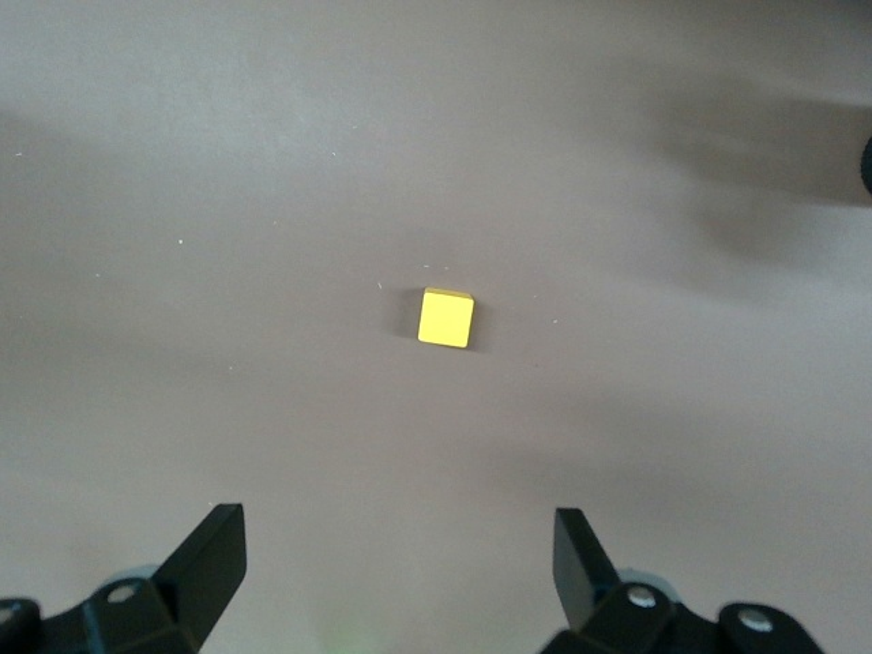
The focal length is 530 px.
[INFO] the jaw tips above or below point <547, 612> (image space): above
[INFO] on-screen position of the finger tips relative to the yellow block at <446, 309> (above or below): below
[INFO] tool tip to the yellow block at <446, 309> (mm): 365
